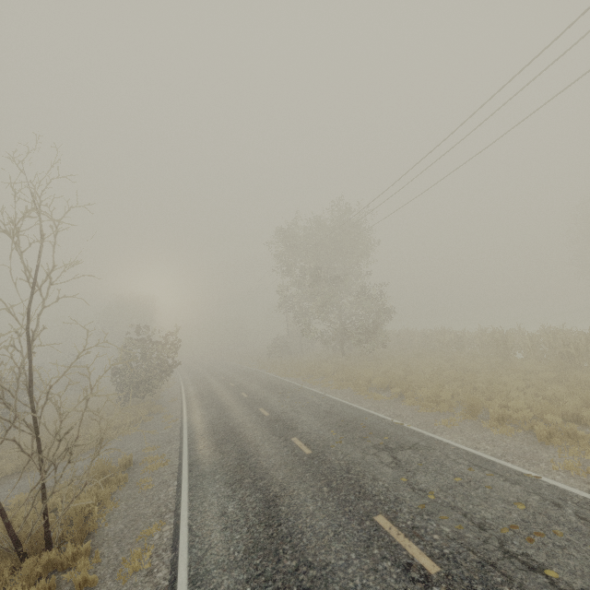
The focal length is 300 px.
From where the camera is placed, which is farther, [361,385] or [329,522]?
[361,385]

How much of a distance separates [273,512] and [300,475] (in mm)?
1467

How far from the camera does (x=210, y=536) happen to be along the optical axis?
618 cm

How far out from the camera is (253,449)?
10078mm

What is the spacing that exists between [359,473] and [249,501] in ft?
9.11

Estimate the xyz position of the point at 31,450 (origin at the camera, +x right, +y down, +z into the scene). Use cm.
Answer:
(-585, 346, 656)

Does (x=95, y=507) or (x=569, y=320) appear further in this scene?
(x=569, y=320)

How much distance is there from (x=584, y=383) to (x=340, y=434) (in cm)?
929

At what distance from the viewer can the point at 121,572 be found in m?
5.84

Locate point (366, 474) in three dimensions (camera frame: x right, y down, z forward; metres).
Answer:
(1.78, 4.47, 7.36)

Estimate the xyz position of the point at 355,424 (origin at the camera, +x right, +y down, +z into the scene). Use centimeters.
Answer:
(223, 478, 1088)

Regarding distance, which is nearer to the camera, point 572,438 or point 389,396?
point 572,438

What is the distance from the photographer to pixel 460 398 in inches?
489

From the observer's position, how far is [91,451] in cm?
1424

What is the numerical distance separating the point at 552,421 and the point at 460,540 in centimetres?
594

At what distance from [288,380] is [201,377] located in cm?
1325

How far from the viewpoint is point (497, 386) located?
456 inches

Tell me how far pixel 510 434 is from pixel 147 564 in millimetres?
9637

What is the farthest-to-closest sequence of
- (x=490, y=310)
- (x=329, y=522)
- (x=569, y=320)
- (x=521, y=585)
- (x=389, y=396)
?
(x=490, y=310) > (x=569, y=320) > (x=389, y=396) > (x=329, y=522) > (x=521, y=585)

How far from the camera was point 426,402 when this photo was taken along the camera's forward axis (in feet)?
39.1

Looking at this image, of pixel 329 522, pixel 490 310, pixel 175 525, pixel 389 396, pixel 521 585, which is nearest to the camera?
pixel 521 585
